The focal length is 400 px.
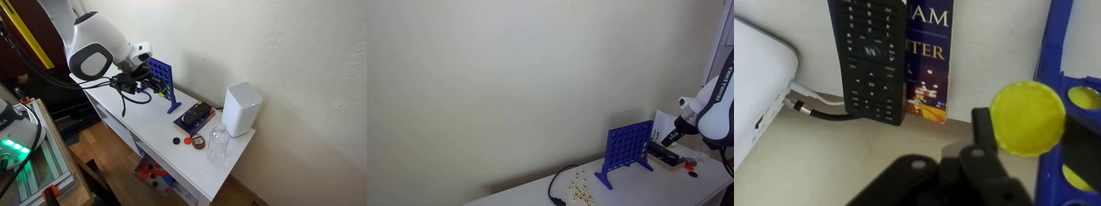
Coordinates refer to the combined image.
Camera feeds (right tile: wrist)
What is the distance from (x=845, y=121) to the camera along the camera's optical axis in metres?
0.49

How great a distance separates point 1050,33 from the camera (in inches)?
11.37

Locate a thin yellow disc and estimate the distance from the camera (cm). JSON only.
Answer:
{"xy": [1026, 117], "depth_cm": 16.3}

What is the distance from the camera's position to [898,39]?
0.30 meters

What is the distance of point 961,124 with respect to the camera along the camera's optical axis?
489 mm

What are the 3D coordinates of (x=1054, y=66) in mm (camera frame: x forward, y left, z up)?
(280, -99, 26)

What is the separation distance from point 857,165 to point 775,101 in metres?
0.11

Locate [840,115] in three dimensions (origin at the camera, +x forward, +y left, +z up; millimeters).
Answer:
(459, 84, -13)

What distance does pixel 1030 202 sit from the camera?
93 millimetres

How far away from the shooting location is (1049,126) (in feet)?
0.53

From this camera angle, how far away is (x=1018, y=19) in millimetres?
316

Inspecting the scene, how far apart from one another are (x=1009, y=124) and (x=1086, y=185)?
9.2 cm

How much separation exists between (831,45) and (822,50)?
15 millimetres

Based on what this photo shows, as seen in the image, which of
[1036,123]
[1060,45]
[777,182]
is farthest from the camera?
[777,182]

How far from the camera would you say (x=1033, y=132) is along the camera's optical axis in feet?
0.54

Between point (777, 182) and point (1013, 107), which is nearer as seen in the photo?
point (1013, 107)

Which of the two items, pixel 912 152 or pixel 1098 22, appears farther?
pixel 912 152

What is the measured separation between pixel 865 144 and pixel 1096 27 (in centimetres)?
28.3
